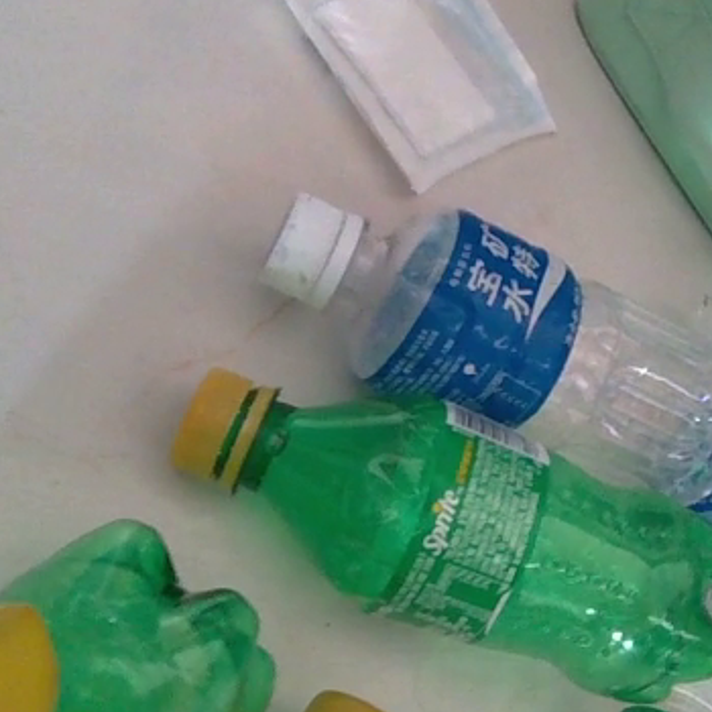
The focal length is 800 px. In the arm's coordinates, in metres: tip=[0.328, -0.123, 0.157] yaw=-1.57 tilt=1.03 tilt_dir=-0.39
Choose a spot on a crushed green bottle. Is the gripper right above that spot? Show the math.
Crushed green bottle: at (165, 668)
Where the gripper would land: (213, 689)
Error right in the picture ≈ -0.010 m
Error up in the picture ≈ 0.003 m
Picture right, in the arm's axes = (cos(yaw), sin(yaw)) = (cos(-1.57), sin(-1.57)) = (0.001, -1.000)
Picture up, in the arm's axes = (-sin(yaw), cos(yaw)) = (1.000, 0.001)
Move = error right × picture right + error up × picture up = -0.010 × (0.001, -1.000) + 0.003 × (1.000, 0.001) = (0.003, 0.010) m
Target = tip + move = (0.328, -0.123) + (0.003, 0.010) = (0.331, -0.113) m
Distance to move = √(0.003² + 0.010²) = 0.010 m
Lined up (within 0.02 m)? 0.010 < 0.02, so yes
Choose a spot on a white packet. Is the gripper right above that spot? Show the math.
White packet: at (409, 37)
Where the gripper would land: (213, 689)
Error right in the picture ≈ 0.063 m
Error up in the picture ≈ 0.256 m
Picture right, in the arm's axes = (cos(yaw), sin(yaw)) = (cos(-1.57), sin(-1.57)) = (0.001, -1.000)
Picture up, in the arm's axes = (-sin(yaw), cos(yaw)) = (1.000, 0.001)
Move = error right × picture right + error up × picture up = 0.063 × (0.001, -1.000) + 0.256 × (1.000, 0.001) = (0.256, -0.063) m
Target = tip + move = (0.328, -0.123) + (0.256, -0.063) = (0.584, -0.186) m
Distance to move = √(0.256² + (-0.063)²) = 0.264 m
Lined up (within 0.02 m)? 0.264 ≥ 0.02, so no
